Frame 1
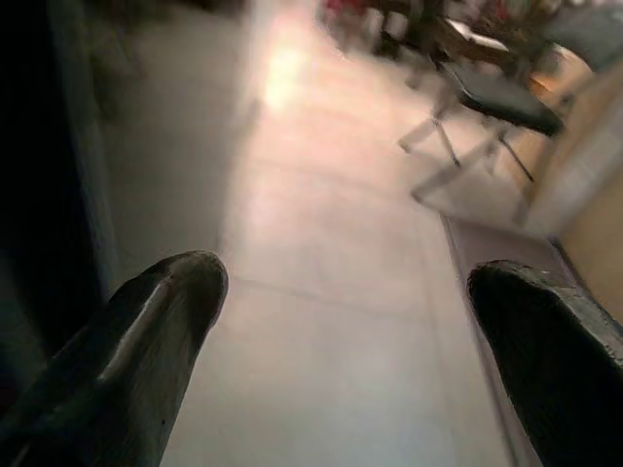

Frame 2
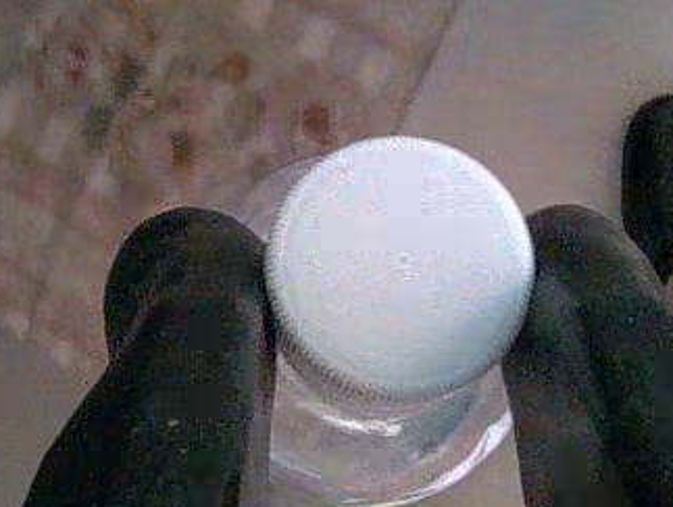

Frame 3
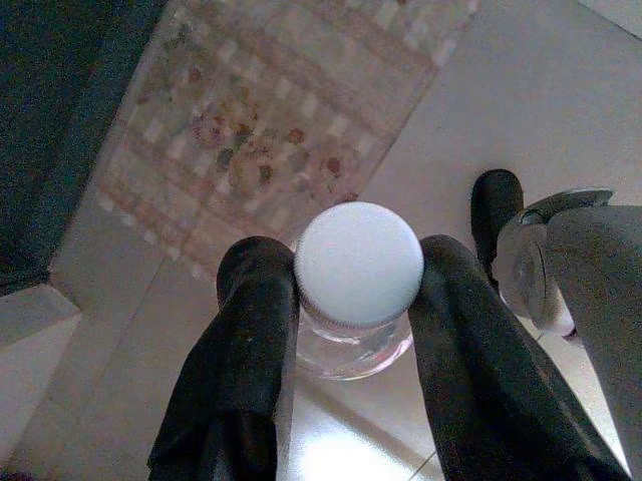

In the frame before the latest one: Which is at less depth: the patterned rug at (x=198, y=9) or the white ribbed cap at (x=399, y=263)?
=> The white ribbed cap, by the look of it.
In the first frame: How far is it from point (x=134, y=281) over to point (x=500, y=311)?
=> Around 8 cm.
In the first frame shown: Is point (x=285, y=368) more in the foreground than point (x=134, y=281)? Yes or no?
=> No.
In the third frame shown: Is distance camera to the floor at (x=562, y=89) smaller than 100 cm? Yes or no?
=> Yes.
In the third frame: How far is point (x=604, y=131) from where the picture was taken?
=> It's roughly 57 cm from the lens.
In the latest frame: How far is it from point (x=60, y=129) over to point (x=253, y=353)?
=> ~69 cm
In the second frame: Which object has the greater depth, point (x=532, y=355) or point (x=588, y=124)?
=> Point (x=588, y=124) is the farther one.
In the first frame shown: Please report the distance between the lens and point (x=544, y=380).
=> 7 cm.
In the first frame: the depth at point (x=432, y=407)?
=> About 88 cm.
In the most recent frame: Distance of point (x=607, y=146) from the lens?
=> The depth is 57 cm.
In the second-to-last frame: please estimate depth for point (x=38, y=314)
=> It's 74 cm away.
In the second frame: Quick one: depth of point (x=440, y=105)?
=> The depth is 63 cm.
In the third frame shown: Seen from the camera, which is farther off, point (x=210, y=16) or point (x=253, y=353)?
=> Point (x=210, y=16) lies farther out.
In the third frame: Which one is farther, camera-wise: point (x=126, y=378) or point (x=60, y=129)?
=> point (x=126, y=378)
